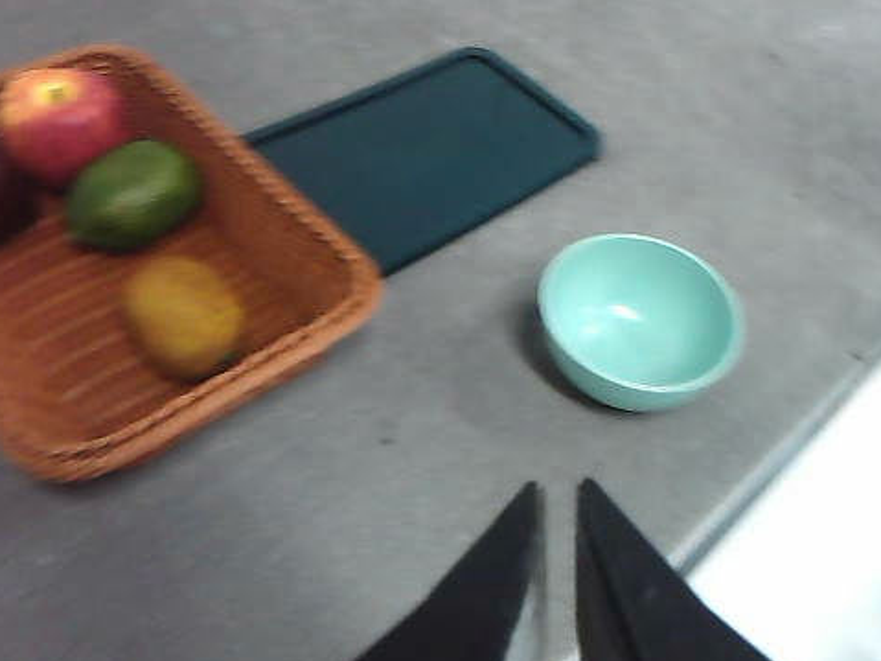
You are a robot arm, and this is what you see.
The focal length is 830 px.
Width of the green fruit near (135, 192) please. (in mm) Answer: Roughly 55 mm.
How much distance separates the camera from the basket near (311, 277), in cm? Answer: Roughly 48.5 cm.
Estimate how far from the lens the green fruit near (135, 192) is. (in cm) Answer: Roughly 48.5 cm.
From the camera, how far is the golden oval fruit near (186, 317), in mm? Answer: Roughly 436 mm.
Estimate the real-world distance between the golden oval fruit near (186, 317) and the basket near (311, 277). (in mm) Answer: Roughly 73 mm.
